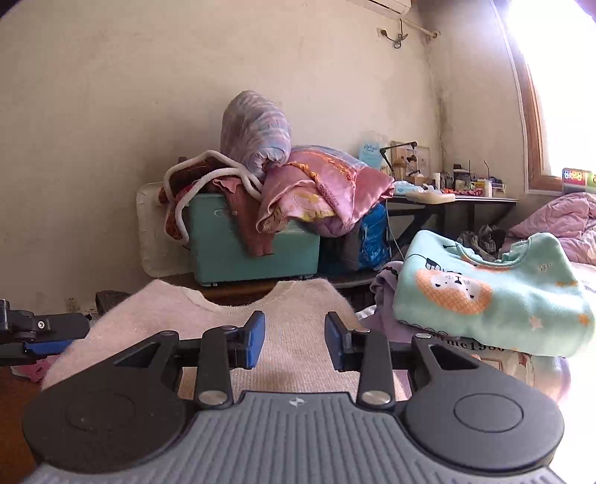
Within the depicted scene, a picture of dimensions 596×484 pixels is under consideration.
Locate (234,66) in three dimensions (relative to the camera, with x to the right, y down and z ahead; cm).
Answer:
(-30.2, -91.8, 112.3)

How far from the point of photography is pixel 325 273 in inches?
38.98

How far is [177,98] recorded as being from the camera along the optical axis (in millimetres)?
1066

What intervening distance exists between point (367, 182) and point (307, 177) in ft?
0.651

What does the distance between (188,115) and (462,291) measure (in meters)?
1.297

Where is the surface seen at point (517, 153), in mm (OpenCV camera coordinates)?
(1350, -605, 1212)

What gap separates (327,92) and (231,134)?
692mm

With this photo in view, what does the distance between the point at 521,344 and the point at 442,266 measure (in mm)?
103

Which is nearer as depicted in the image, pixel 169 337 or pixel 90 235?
pixel 169 337

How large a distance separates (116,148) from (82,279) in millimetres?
650

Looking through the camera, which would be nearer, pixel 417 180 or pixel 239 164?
pixel 239 164

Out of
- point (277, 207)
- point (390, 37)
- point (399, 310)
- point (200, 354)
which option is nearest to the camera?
point (200, 354)

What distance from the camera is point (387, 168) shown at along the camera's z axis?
142.1 cm

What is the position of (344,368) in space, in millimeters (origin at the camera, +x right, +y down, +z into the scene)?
(18, 42, 94)

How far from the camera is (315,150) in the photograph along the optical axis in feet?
2.760

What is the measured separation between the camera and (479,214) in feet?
4.444

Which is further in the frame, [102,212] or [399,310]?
[102,212]

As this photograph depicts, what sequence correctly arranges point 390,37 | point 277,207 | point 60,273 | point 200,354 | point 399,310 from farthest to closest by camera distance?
point 390,37 → point 60,273 → point 277,207 → point 399,310 → point 200,354

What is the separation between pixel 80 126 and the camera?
914 millimetres

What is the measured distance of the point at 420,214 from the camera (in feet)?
3.528

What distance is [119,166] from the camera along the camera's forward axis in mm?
1038

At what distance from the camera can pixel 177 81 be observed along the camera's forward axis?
1045 millimetres

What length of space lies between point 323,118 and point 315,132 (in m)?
0.093
